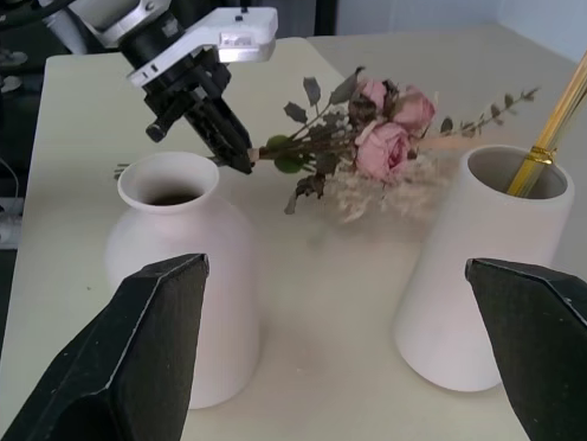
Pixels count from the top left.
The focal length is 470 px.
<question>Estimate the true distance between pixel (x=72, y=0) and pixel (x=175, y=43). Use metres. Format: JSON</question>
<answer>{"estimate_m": 0.064}</answer>
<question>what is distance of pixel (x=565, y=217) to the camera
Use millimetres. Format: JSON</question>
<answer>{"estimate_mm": 222}</answer>
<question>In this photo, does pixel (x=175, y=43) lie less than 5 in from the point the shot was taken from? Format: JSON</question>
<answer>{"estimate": false}</answer>
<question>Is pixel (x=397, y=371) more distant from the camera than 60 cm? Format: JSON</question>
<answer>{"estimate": false}</answer>
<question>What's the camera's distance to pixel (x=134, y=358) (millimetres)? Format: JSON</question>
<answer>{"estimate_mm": 63}</answer>
